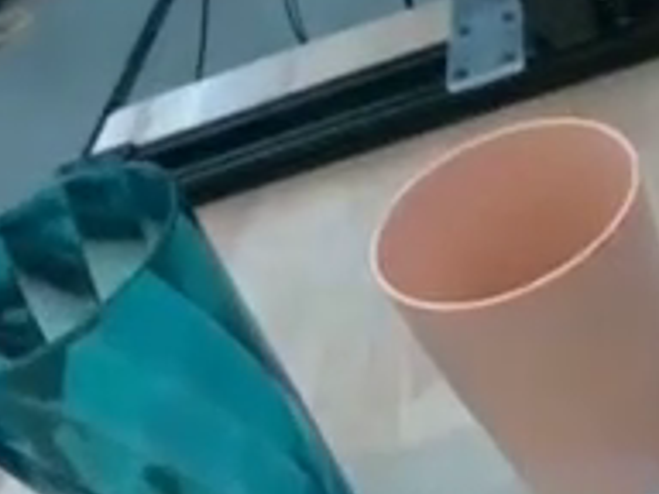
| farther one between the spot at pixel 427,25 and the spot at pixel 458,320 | the spot at pixel 427,25 |
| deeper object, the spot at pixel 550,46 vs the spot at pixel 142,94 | the spot at pixel 142,94 |
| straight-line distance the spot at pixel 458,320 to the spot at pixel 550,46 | 45.3 centimeters |
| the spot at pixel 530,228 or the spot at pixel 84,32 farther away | the spot at pixel 84,32 |
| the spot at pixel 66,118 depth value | 368.9 centimeters |
